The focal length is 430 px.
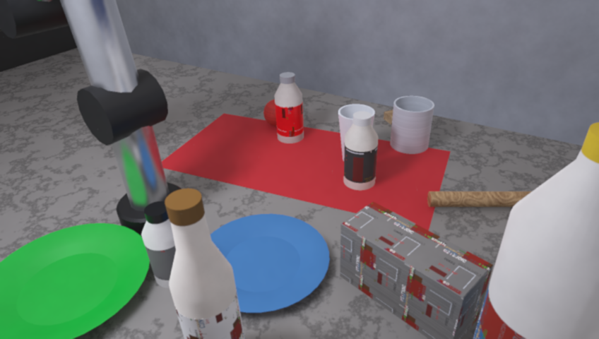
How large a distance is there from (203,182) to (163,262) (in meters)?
0.25

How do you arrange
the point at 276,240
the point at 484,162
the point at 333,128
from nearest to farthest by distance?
the point at 276,240 → the point at 484,162 → the point at 333,128

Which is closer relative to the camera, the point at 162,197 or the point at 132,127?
the point at 132,127

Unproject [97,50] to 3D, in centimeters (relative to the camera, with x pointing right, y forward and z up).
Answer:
(-25.1, 53.2, 14.8)

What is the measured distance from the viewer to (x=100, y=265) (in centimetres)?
61.3

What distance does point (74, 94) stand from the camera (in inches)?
45.83

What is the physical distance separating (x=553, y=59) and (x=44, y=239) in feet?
3.35

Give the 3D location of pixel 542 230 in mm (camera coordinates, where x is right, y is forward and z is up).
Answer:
(162, 286, -41)

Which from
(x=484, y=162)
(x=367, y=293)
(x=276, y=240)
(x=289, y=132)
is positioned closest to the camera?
(x=367, y=293)

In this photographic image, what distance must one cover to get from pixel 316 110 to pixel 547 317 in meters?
0.78

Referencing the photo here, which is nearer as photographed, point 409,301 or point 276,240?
point 409,301

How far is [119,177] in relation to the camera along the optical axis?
2.660 feet

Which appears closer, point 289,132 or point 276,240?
point 276,240

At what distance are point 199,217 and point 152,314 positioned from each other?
0.26 meters

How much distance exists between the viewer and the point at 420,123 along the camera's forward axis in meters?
0.81

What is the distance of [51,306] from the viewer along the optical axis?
553 millimetres

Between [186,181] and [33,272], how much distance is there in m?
0.28

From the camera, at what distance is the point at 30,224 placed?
70.2cm

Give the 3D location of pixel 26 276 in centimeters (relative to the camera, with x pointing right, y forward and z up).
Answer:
(-38.0, 59.7, -14.9)

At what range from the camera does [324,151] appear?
86.2 cm

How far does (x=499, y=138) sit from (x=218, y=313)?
2.334 feet

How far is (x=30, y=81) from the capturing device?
4.147ft

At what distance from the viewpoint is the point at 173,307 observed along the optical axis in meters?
0.55
